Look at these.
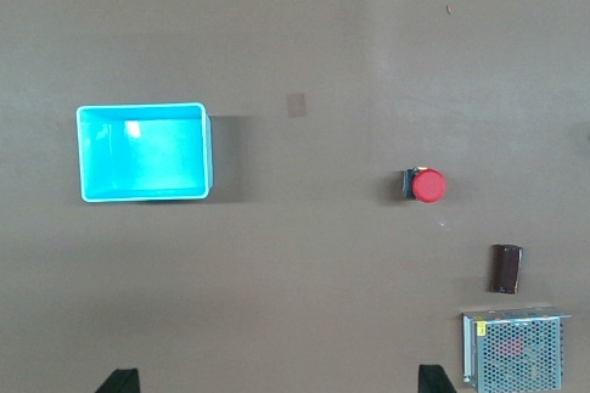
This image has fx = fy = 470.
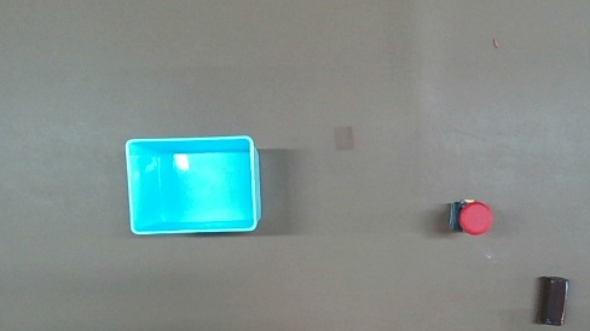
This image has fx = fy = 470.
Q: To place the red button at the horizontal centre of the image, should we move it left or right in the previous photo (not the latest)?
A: left
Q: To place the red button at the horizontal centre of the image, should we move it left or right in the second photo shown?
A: left
